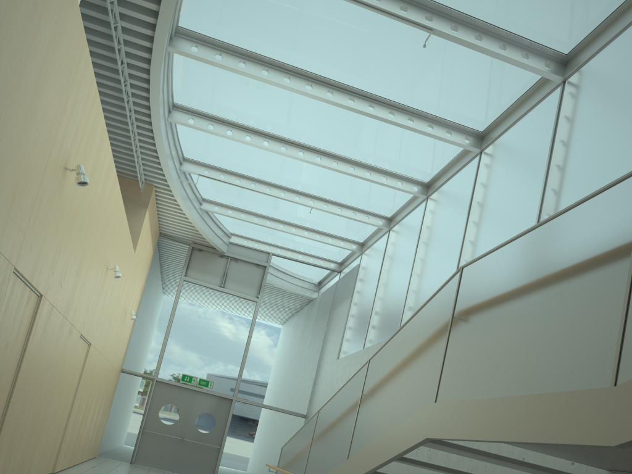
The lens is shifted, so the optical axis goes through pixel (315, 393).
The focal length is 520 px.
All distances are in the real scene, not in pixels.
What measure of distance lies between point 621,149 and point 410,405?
3.23m

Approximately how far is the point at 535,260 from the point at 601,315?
27.7 inches

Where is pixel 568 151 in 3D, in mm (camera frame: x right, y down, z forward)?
(2689, -2586, 5593)

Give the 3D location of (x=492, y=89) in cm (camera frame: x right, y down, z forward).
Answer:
(223, -386, 665)

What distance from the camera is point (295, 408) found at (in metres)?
13.7

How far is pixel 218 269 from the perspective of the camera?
1342cm

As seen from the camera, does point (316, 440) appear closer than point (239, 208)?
Yes

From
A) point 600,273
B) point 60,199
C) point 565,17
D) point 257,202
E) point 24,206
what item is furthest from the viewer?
point 257,202

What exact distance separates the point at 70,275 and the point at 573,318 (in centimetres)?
533

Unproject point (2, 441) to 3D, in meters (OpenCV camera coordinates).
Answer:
(-3.02, 0.46, 5.05)

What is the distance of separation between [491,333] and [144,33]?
5.75m

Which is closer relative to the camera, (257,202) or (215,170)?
(215,170)

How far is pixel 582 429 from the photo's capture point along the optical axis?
222cm

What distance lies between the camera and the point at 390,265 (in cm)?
1030

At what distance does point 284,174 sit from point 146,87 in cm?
325

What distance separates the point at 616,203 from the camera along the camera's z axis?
2.39 meters

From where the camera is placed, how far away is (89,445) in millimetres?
10618

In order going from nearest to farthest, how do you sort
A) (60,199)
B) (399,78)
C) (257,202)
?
1. (60,199)
2. (399,78)
3. (257,202)

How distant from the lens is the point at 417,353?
409cm

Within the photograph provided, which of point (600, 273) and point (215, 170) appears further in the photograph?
point (215, 170)

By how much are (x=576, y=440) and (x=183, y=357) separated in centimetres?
1170

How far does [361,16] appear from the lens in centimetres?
585

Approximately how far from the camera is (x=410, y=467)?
23.6 feet
